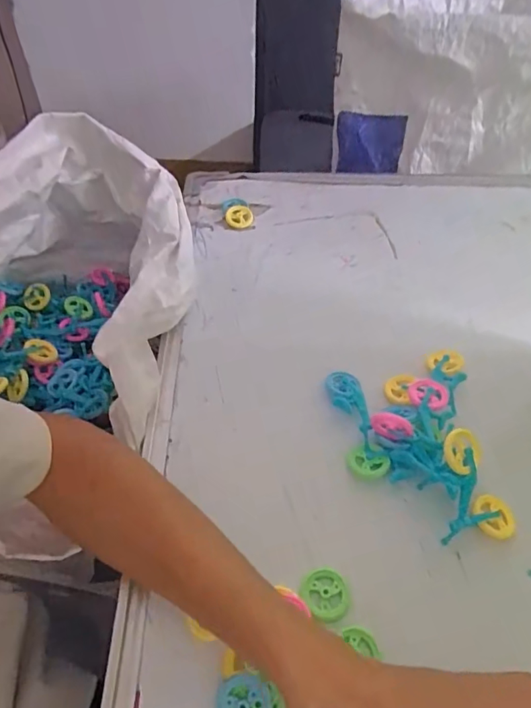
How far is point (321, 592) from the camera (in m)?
0.298
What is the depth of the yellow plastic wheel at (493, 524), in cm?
33.2
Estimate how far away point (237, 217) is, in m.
0.535
